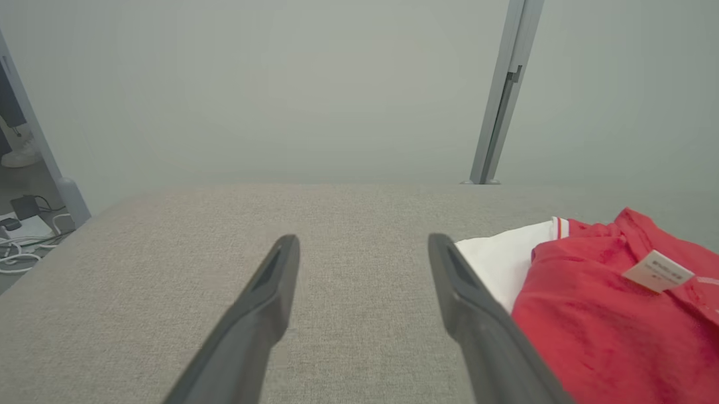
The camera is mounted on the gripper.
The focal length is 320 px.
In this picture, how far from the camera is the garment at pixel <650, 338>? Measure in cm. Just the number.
18.2
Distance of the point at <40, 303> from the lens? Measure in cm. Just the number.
27.7
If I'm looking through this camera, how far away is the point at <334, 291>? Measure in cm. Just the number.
27.8
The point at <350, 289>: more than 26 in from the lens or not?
nope
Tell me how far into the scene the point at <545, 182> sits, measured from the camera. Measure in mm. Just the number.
822
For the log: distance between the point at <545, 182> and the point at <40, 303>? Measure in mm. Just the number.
946
